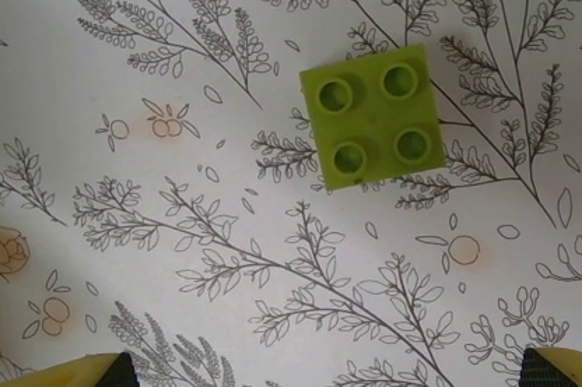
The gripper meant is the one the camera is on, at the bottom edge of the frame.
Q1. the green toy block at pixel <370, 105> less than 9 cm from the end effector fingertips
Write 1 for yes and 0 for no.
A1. 1

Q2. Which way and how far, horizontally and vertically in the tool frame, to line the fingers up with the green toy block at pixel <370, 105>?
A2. 1.1 cm to the right, 2.8 cm up

